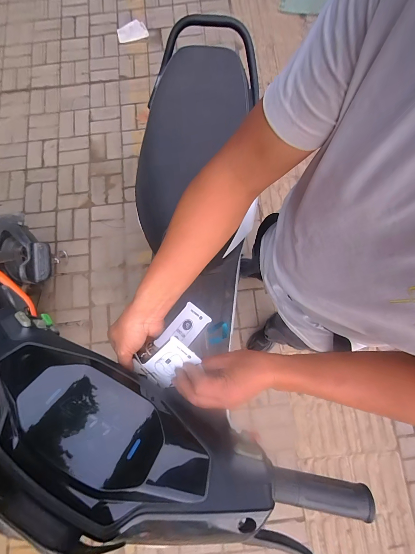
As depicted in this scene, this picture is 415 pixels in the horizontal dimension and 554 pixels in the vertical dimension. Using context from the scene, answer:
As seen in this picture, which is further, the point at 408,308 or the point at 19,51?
the point at 19,51

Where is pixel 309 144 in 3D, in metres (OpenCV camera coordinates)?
(0.108, -0.141, 0.271)

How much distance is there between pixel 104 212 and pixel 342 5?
1481 millimetres

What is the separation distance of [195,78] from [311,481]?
90.3cm

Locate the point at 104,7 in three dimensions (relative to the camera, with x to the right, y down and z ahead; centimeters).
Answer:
(-67.7, -177.1, 168.1)

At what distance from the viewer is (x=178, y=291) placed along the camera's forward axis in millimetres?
370

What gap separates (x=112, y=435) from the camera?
295mm

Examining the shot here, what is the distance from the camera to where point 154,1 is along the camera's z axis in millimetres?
1713

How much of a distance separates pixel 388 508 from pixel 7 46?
3.348m

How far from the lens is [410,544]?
1.137m

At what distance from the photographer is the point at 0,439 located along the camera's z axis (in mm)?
287

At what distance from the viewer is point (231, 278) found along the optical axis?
1.059 meters

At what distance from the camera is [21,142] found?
156.8 centimetres

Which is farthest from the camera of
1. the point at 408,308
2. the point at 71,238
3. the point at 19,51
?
the point at 19,51

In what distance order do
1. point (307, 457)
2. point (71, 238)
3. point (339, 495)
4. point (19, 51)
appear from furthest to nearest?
1. point (19, 51)
2. point (71, 238)
3. point (307, 457)
4. point (339, 495)

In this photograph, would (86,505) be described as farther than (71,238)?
No

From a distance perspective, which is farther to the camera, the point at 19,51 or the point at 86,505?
the point at 19,51

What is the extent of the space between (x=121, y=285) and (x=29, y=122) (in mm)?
1192

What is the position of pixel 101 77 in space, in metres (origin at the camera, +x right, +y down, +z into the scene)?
(-0.681, -1.281, 1.640)

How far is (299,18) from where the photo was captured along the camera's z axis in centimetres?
165.7

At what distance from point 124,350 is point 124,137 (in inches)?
62.88

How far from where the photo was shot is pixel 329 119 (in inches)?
9.51

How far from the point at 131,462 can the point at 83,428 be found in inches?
2.84
